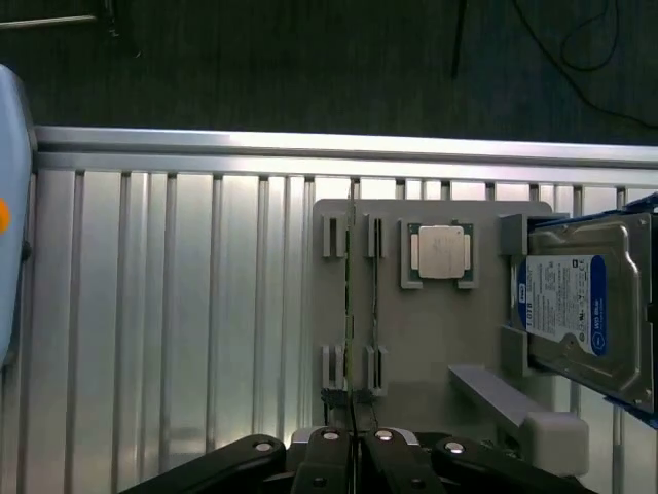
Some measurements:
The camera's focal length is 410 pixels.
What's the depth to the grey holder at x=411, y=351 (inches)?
Its depth is about 13.5 inches.
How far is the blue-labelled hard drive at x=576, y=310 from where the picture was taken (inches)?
Looks like 10.0 inches.
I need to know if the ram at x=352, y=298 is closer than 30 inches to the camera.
Yes
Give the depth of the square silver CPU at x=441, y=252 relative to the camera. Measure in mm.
I'd say 332 millimeters.
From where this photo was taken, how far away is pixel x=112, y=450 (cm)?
Depth: 34.2 centimeters.
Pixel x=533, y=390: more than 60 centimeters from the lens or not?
No
